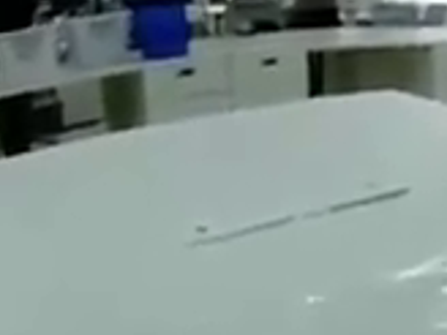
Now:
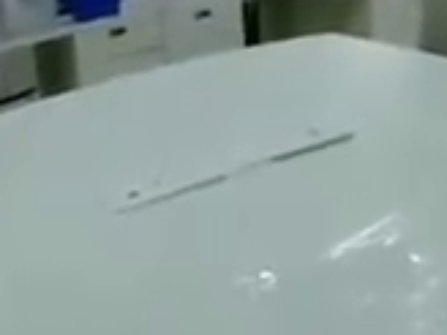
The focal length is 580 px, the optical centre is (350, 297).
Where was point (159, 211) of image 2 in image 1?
[226, 248]
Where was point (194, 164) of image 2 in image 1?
[261, 207]
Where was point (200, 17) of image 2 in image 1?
[266, 64]
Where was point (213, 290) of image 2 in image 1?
[275, 323]
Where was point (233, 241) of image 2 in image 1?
[295, 280]
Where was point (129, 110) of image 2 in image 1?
[198, 150]
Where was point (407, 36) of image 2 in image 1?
out of view
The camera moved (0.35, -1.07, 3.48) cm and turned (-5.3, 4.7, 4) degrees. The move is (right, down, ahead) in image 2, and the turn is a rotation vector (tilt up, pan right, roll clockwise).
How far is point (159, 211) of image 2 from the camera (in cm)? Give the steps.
In image 1: (226, 248)
Lens distortion: too large to triangulate
Estimated depth ≈ 52.4 cm
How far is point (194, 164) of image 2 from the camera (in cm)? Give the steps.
In image 1: (261, 207)
Lens distortion: too large to triangulate
Estimated depth ≈ 61.9 cm
